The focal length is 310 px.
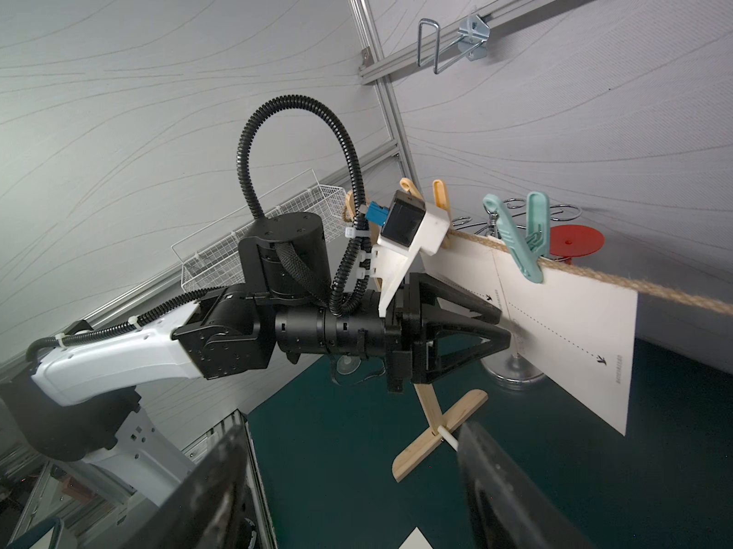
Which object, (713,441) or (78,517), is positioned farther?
(78,517)

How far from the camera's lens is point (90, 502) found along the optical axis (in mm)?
724

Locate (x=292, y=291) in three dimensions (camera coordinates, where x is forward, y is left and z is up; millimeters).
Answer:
(270, 65, -14)

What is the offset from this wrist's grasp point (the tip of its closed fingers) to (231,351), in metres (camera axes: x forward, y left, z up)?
(0.180, 0.119, -0.017)

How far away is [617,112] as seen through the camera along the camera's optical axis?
0.45 meters

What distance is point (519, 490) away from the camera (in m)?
0.07

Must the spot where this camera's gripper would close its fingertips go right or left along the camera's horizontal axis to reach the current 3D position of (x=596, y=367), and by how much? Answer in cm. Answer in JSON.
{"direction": "right", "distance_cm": 17.6}

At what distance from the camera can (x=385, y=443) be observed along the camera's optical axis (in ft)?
2.05

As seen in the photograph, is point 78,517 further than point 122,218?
Yes

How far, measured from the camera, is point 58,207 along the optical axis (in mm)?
525

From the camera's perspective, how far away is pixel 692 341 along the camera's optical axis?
559mm

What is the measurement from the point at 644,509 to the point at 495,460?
21.97 inches

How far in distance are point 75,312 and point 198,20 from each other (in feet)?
1.92

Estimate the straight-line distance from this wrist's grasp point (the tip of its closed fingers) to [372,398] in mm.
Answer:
662

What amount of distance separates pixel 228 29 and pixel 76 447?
69.6 centimetres

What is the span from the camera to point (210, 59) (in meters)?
0.59

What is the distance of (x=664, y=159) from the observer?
446 mm

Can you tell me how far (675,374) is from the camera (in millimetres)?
561

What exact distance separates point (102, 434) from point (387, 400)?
1.676 ft

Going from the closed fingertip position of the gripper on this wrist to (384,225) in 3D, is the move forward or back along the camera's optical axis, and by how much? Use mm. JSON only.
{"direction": "forward", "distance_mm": 154}

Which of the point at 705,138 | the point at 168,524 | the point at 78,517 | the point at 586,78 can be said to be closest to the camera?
the point at 168,524

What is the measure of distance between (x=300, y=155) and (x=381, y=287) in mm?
570

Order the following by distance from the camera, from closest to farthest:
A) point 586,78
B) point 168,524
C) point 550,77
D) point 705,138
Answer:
point 168,524
point 705,138
point 586,78
point 550,77

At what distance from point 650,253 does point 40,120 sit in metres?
1.04

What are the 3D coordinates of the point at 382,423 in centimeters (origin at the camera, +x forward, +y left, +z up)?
(66.2, -3.3, -29.4)

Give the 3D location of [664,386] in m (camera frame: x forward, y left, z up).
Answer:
(0.553, -0.499, -0.176)

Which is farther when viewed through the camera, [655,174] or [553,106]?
[553,106]
